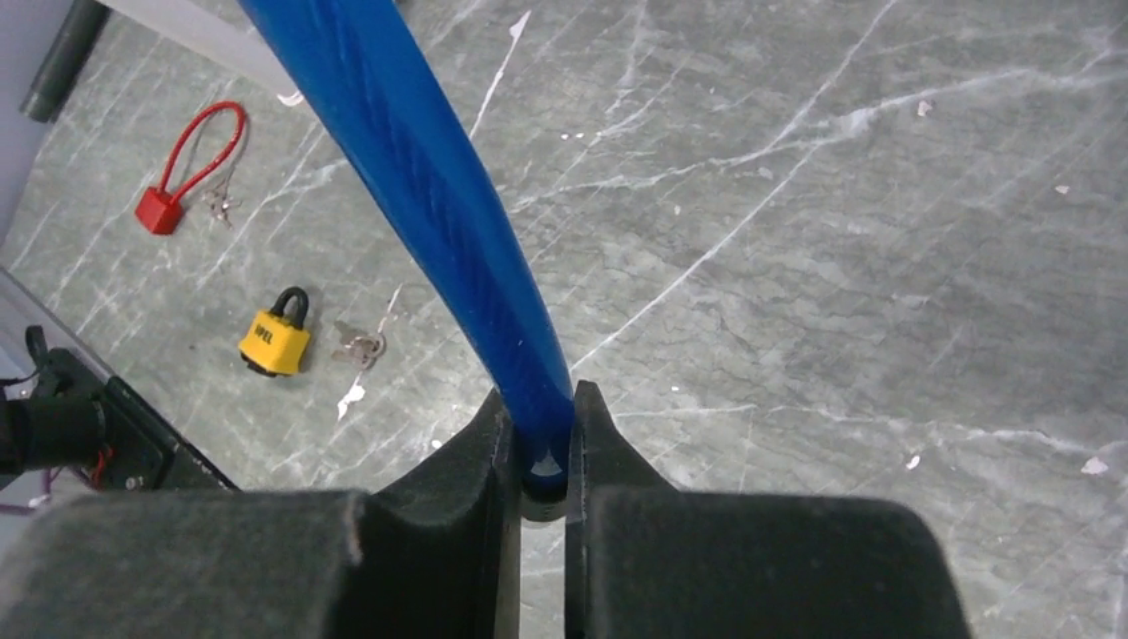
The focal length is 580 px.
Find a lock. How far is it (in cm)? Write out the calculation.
Pixel: (272, 346)
Opposite edges: (253, 321), (309, 341)
Size in the image = √((309 - 253)² + (341 - 321)²) = 59 px
Physical size ≈ 4.6 cm
Distance from the camera = focal length · physical size / size in the image = 580 · 4.6 / 59 = 45.2 cm
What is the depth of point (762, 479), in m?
0.324
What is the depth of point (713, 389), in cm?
33.7
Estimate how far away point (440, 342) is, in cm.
40.9
